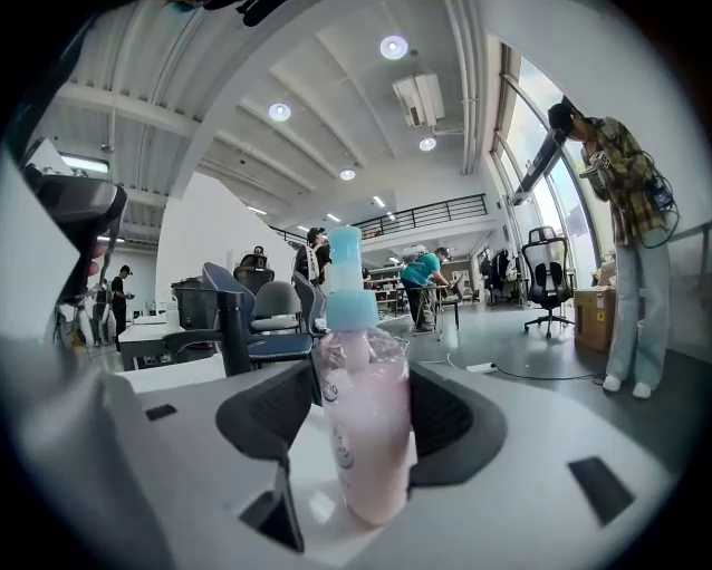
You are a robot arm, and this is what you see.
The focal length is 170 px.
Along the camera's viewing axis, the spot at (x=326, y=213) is 721.2 centimetres out.
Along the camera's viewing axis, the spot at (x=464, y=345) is 150.8 centimetres out.
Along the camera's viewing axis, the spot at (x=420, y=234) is 532.3 centimetres out.
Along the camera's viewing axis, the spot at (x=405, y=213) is 571.6 centimetres out.
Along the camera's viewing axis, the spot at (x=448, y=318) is 308.7 centimetres out.
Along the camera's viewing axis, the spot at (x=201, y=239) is 250.7 centimetres out.
